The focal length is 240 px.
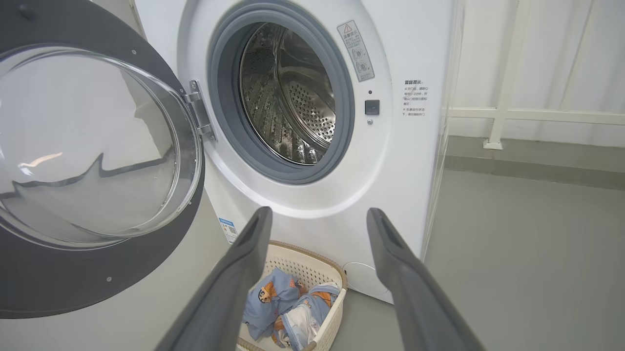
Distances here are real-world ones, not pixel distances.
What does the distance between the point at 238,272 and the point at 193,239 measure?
0.938 m

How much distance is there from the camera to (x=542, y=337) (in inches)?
18.08

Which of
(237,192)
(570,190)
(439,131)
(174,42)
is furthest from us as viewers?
(570,190)

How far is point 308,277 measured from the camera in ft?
1.974

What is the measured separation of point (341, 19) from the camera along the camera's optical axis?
0.326 meters

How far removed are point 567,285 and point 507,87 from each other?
30.74 inches

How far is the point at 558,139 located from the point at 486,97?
38.8 cm

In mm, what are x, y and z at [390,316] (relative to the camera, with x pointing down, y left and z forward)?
(282, -183, 550)

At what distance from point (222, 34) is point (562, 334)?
89.0 cm

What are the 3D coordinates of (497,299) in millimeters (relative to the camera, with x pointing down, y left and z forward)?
(244, -437, 545)

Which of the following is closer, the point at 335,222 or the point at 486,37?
the point at 335,222

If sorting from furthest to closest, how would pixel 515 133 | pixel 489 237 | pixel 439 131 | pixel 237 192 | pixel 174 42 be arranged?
1. pixel 515 133
2. pixel 489 237
3. pixel 237 192
4. pixel 174 42
5. pixel 439 131

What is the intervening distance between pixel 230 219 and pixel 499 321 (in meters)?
0.717

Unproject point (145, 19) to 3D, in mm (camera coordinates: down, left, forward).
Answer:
(-366, 344, 482)

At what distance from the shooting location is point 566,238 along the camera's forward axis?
661 millimetres

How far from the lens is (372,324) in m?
0.540

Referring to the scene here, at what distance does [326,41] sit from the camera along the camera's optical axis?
349 mm

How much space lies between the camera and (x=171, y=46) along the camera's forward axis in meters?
0.484

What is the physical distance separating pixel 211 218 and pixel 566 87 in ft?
4.925

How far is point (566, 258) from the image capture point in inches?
23.89

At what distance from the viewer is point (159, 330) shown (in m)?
0.601

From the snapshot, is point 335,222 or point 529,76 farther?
point 529,76

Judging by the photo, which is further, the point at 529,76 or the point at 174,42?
the point at 529,76
